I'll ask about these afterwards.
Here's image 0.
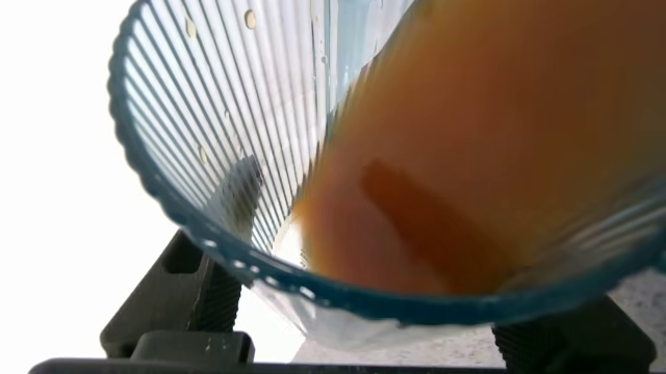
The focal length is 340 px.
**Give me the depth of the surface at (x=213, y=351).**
about 2.4 inches

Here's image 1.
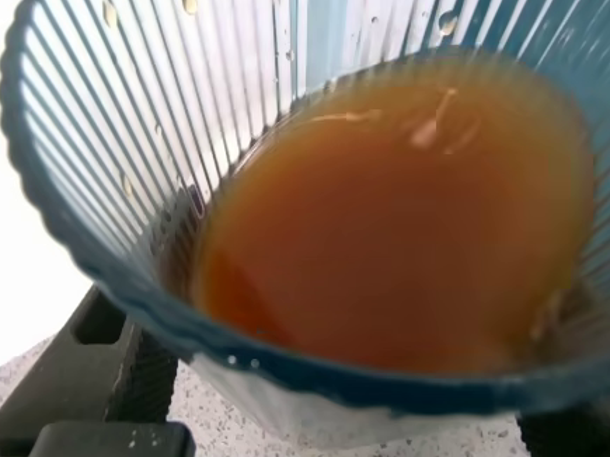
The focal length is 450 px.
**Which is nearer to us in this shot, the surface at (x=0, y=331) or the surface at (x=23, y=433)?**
the surface at (x=23, y=433)

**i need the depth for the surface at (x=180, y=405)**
about 11.5 inches

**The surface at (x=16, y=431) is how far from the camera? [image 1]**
about 2.5 inches

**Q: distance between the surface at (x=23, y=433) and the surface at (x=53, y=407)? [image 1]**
about 0.2 inches

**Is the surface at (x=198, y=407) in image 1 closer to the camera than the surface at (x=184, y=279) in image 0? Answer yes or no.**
no

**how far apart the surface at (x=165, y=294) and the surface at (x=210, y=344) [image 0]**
about 0.8 inches

